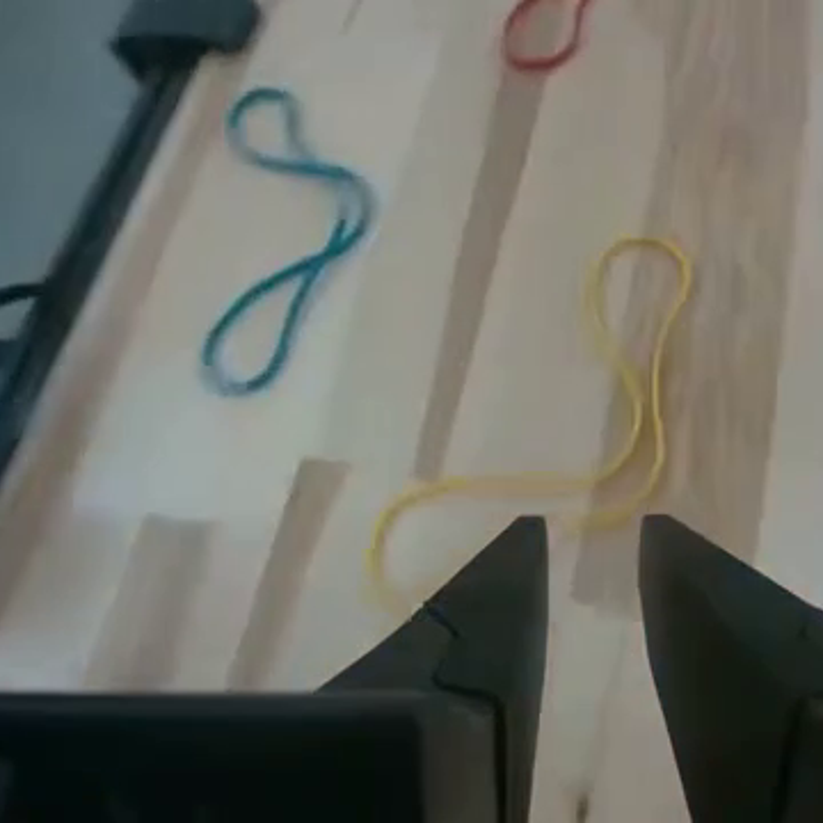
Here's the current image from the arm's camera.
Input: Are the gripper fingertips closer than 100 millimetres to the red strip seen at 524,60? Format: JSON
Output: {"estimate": false}
